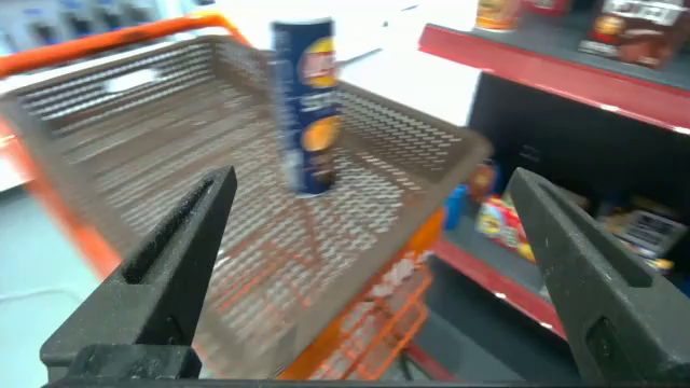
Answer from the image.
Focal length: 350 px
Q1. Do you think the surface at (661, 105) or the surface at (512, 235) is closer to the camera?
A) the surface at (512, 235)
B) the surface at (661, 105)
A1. B) the surface at (661, 105)

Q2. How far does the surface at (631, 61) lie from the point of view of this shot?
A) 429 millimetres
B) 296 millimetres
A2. A) 429 millimetres

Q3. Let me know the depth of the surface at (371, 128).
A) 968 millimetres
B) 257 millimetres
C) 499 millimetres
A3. C) 499 millimetres

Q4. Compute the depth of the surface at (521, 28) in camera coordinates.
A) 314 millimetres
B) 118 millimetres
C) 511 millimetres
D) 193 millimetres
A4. C) 511 millimetres

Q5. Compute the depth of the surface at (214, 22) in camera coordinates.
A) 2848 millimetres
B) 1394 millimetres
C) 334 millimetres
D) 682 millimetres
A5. D) 682 millimetres

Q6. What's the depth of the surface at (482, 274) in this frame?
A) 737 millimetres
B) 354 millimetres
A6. A) 737 millimetres

